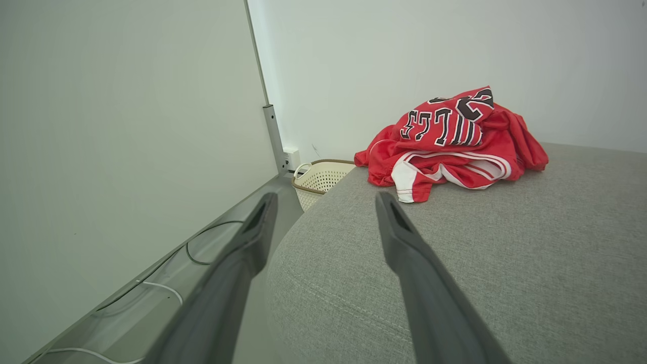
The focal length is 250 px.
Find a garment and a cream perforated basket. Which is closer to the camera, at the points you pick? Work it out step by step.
Garment: at (461, 142), depth ≈ 31.4 cm
Cream perforated basket: at (326, 171), depth ≈ 96.1 cm
Comparison: 31.4 < 96.1
Closer to the camera: garment
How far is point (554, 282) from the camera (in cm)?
20.5
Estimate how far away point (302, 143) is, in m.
1.009
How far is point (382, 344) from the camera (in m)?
0.219
